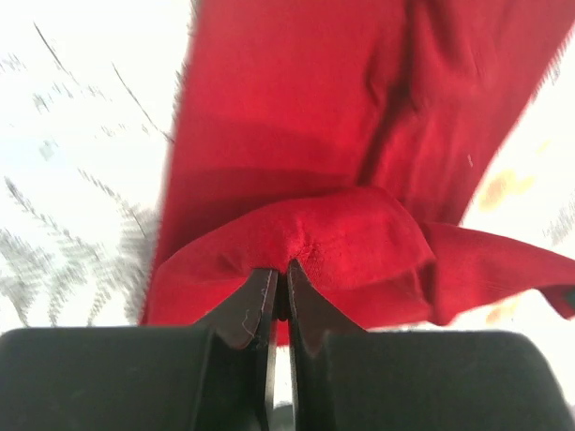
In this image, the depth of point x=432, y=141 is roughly 25 centimetres.
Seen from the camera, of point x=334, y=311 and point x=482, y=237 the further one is point x=482, y=237.
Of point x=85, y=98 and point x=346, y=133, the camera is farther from point x=346, y=133.
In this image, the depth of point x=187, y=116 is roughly 17 centimetres.
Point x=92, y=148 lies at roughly 16 centimetres from the camera.
